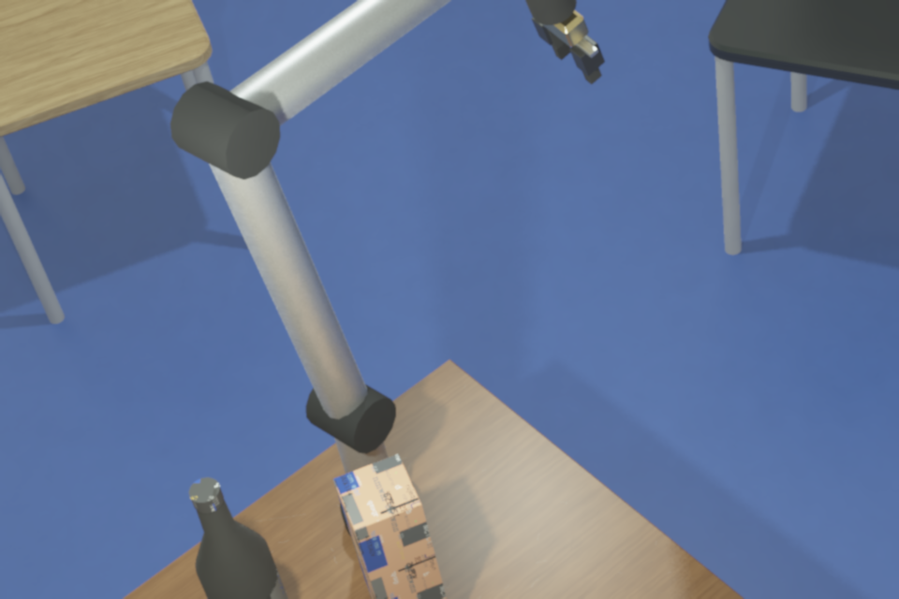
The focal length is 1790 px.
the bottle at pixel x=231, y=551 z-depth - 1.8 m.
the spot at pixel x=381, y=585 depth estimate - 1.8 m.
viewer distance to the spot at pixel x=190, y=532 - 2.8 m.
